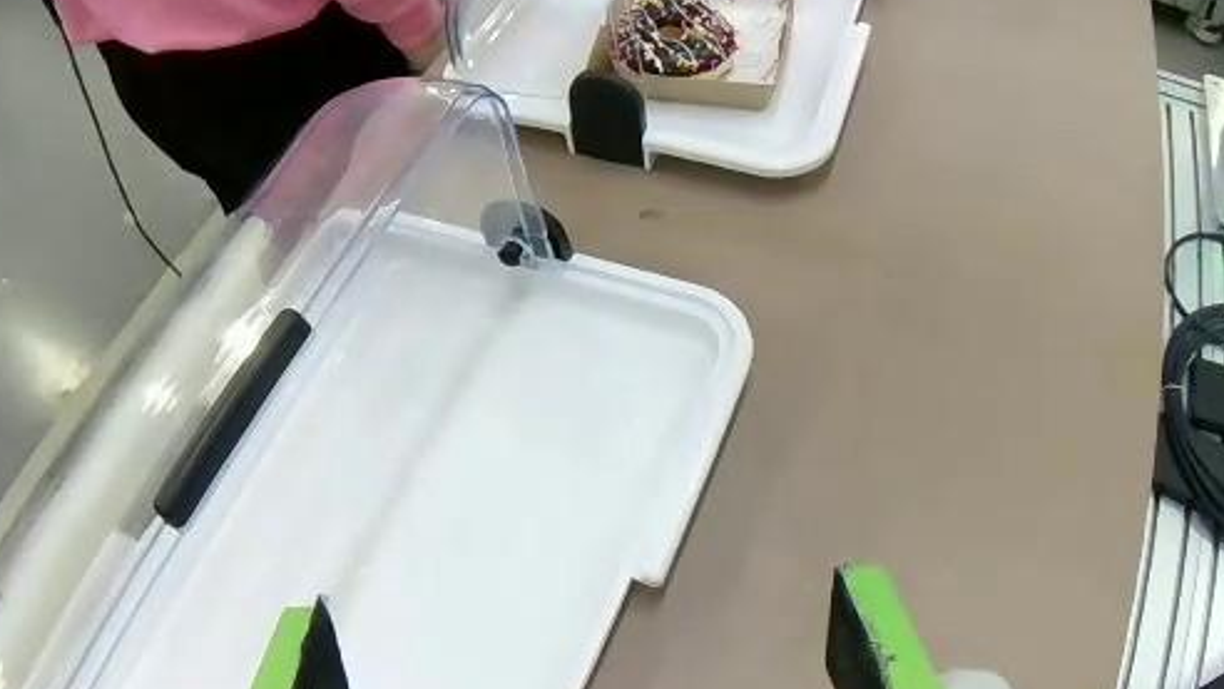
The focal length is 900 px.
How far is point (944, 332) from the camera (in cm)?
52.0
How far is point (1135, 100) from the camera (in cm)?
60.9
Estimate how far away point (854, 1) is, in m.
0.684
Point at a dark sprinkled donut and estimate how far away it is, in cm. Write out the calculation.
Pixel: (672, 38)
Endpoints: (613, 36), (735, 36)
Size in pixels = 735 - 613 = 122 px
Real size ≈ 9.3 cm
Depth = focal length · real size / size in pixels = 900 · 9.3 / 122 = 68.6 cm
